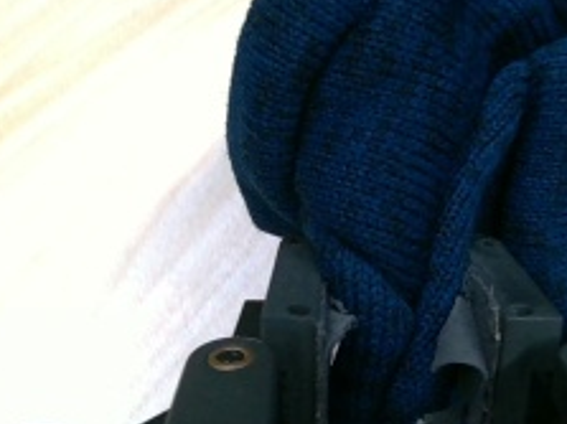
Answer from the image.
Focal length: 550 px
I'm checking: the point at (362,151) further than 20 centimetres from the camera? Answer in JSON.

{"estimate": false}

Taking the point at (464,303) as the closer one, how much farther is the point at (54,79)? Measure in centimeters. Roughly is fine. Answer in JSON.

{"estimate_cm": 13}

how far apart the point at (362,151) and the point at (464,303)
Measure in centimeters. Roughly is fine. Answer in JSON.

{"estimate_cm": 3}

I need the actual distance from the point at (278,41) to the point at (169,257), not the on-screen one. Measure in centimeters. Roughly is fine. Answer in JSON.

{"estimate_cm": 10}

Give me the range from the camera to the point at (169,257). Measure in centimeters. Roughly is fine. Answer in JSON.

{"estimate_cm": 18}

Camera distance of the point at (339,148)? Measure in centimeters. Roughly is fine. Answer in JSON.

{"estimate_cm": 9}

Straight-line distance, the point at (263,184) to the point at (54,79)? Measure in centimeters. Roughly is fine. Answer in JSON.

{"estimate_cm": 15}

